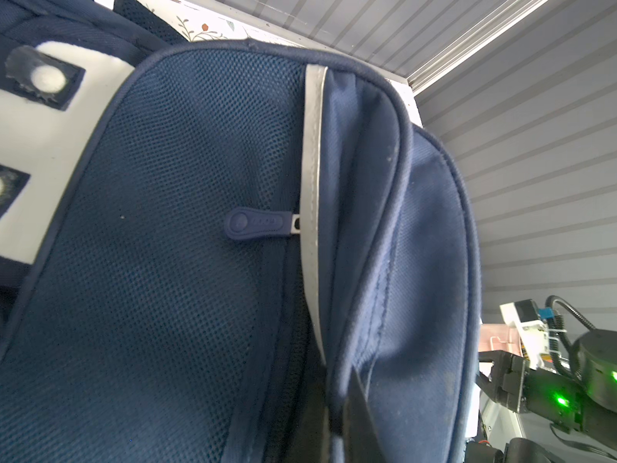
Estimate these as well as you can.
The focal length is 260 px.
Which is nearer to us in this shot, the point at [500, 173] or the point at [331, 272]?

The point at [331, 272]

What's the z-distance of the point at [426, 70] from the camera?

0.640 meters

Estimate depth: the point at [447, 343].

0.087 meters

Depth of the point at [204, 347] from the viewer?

0.102 meters

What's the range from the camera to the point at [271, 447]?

0.094 meters

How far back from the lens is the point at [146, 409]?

0.102 meters

